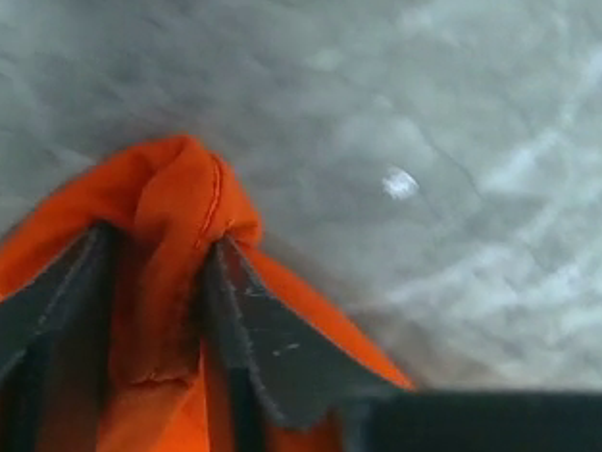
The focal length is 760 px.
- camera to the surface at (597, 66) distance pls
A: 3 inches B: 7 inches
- B
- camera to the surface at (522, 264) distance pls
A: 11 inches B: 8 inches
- B
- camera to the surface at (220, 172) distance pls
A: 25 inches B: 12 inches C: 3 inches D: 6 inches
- D
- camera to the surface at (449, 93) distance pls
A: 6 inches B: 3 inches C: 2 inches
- A
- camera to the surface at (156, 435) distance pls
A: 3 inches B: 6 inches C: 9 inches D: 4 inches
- B
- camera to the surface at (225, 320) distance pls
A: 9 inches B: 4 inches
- B
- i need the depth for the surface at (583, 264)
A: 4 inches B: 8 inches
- B
